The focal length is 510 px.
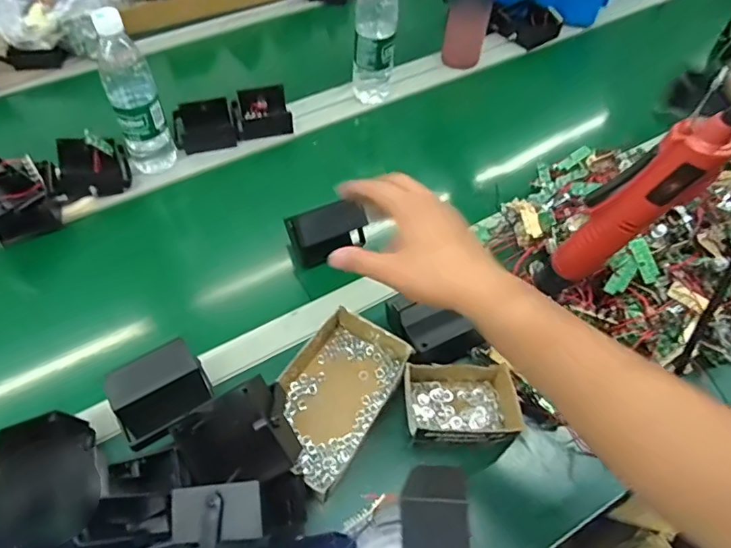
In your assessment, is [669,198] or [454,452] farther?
[454,452]

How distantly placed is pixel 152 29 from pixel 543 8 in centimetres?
74.3

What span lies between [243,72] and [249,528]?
100.1cm

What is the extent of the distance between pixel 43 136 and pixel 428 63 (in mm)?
747

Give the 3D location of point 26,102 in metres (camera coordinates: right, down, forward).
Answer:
(-0.631, -0.321, 0.906)

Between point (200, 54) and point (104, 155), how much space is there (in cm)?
46.3

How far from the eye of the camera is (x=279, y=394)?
47.3 centimetres

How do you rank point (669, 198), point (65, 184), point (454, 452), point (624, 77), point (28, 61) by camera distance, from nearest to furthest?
point (669, 198), point (454, 452), point (65, 184), point (28, 61), point (624, 77)

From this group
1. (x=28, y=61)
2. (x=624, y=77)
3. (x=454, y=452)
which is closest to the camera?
(x=454, y=452)

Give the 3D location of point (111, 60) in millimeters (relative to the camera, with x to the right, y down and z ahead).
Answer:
(-318, -267, 617)

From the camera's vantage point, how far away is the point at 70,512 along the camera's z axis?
1.252 ft

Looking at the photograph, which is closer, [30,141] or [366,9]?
[366,9]

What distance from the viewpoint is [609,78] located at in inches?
42.25

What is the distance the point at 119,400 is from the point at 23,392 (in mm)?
173

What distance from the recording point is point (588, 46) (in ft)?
3.505

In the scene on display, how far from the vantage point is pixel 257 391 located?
0.446 meters

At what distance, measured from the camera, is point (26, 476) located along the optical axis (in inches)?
17.09

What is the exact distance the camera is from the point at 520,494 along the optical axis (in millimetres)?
523

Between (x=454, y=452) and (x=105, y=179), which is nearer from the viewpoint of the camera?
(x=454, y=452)

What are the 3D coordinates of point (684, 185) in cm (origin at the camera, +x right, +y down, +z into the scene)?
(21.3, -6.0, 36.6)

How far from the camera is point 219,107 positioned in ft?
2.677

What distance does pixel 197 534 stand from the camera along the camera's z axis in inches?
15.08

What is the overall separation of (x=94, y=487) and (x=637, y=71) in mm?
1080
